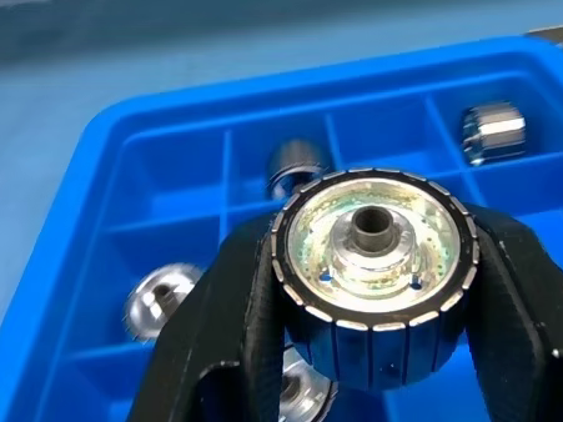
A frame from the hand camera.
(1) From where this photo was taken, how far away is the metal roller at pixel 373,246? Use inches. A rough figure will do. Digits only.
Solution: 3
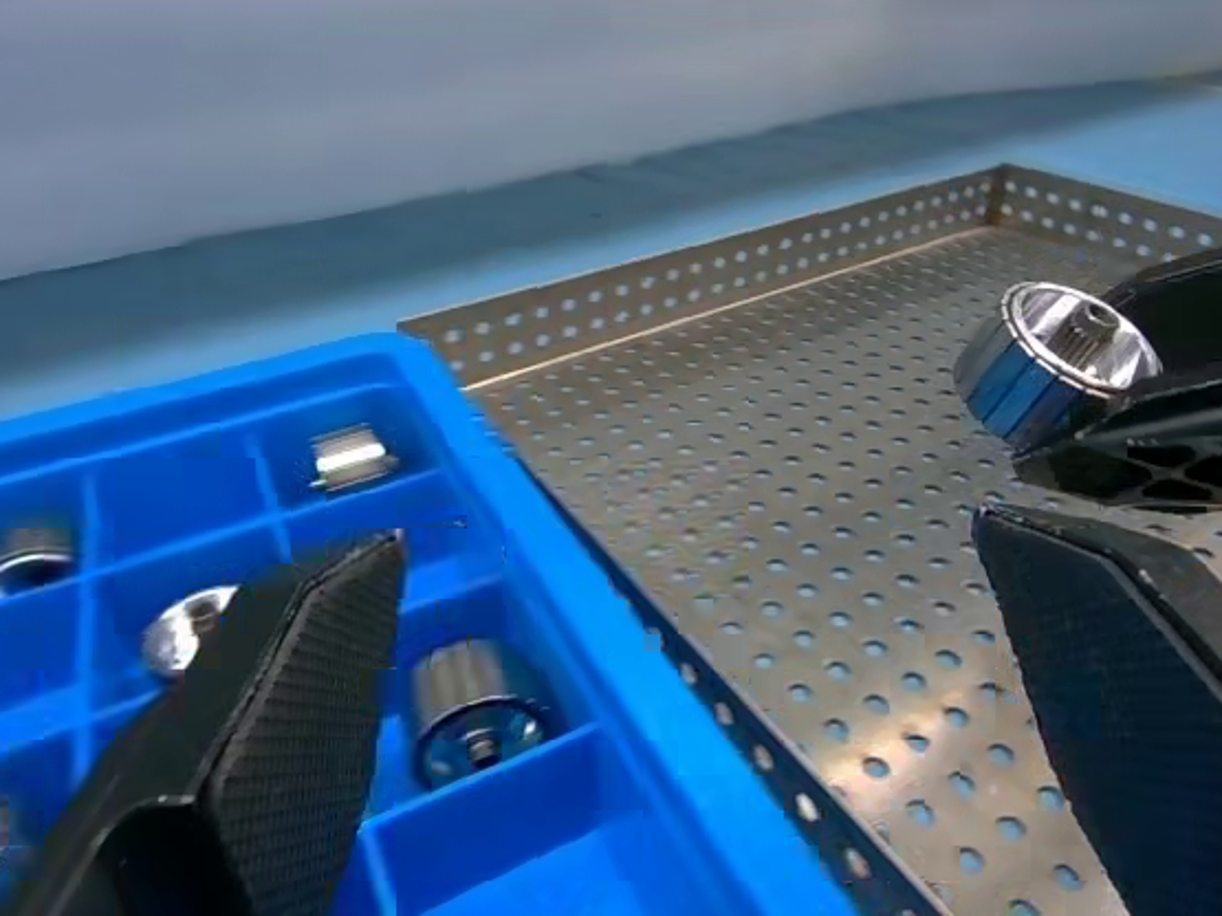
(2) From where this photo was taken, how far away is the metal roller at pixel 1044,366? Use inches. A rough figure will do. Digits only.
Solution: 6
